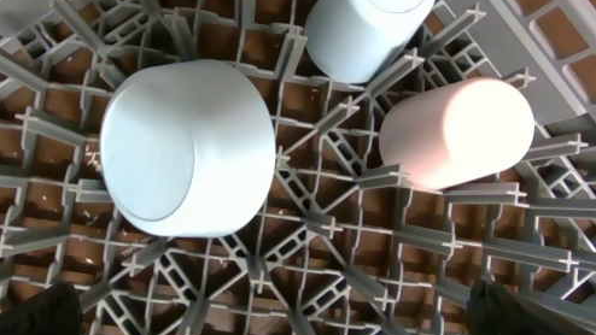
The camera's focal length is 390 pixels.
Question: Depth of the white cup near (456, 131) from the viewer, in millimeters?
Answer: Looks like 231 mm.

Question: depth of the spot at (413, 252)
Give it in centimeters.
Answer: The camera is 33.5 cm from the spot at (413, 252).

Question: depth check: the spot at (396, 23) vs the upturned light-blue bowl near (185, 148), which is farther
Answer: The spot at (396, 23) is the farther one.

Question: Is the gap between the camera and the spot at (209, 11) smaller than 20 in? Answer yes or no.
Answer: yes

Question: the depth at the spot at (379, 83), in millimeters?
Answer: About 302 mm.

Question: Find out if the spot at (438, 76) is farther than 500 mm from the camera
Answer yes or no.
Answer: no

